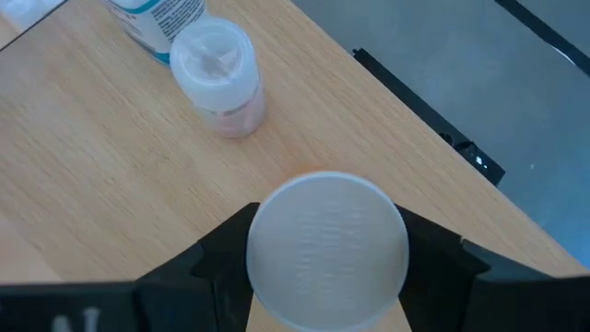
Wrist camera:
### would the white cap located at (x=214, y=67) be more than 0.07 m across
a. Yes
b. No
b. No

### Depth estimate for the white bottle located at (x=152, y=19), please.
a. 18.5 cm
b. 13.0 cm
b. 13.0 cm

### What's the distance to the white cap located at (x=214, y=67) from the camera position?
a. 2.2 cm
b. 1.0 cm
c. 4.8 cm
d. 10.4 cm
d. 10.4 cm

